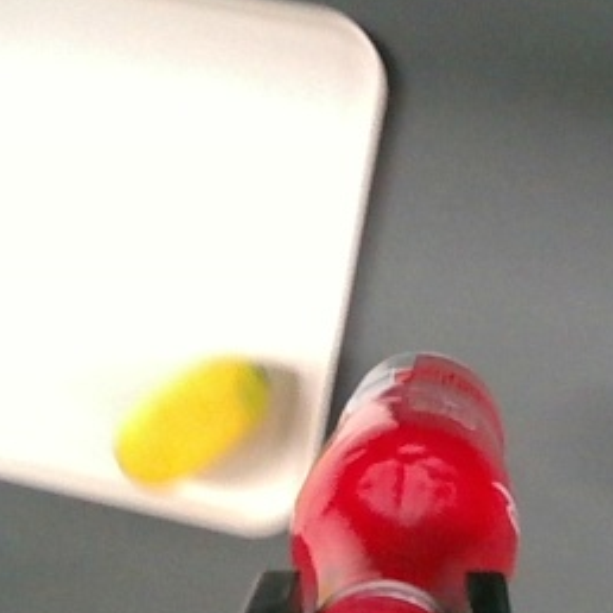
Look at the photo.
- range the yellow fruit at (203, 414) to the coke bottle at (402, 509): 28.2 cm
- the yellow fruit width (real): 4.2 cm
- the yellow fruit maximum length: 8.2 cm
